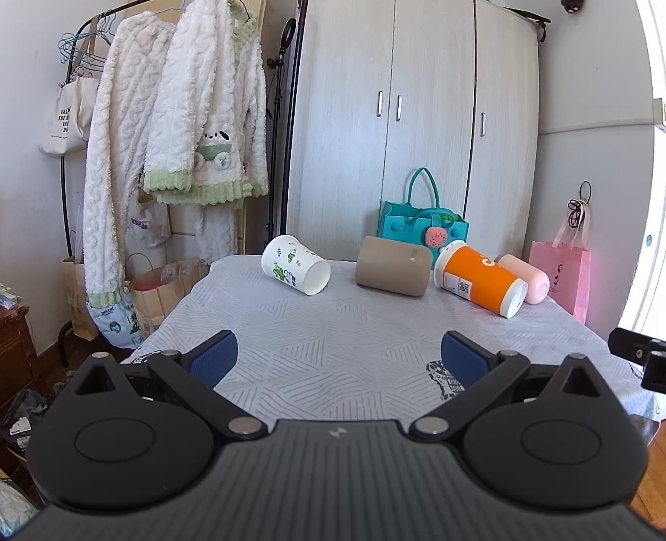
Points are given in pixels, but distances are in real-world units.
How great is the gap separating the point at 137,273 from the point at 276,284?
1.22 m

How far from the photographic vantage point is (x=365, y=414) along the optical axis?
226mm

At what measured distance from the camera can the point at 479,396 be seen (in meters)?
0.07

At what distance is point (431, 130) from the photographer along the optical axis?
3.511 ft

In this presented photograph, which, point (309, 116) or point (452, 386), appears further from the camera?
point (309, 116)

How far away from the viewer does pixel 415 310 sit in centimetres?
42.0

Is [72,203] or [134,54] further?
[72,203]

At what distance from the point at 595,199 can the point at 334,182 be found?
0.95m

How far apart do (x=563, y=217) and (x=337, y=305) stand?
1.09 metres

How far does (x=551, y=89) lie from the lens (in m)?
0.97

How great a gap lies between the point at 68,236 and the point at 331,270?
4.073ft

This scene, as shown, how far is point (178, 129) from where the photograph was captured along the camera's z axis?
611mm

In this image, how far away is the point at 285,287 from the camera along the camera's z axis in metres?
0.45

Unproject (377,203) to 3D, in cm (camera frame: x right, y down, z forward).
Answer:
(16.4, -24.8, 114.7)

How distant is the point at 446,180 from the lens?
1136mm

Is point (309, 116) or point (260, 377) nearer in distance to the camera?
point (260, 377)

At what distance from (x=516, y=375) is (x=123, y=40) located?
1.08 metres

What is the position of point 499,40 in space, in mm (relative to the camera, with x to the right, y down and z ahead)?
(707, -965, 940)

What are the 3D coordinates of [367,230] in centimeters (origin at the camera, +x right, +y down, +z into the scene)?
(12.8, -15.0, 117.9)

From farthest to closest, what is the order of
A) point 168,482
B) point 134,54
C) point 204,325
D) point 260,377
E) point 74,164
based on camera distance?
point 74,164 → point 134,54 → point 204,325 → point 260,377 → point 168,482

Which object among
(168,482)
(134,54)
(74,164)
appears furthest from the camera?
(74,164)

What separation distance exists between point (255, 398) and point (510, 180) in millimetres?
1314

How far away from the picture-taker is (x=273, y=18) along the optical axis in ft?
3.47
